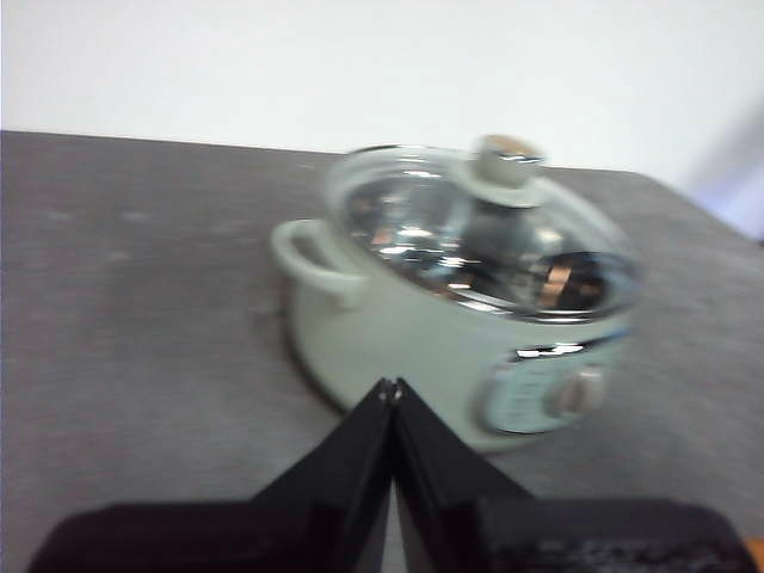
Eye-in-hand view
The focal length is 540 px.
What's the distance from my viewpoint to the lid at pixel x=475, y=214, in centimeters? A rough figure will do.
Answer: 39 cm.
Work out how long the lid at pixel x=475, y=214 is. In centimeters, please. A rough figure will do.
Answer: 23 cm.
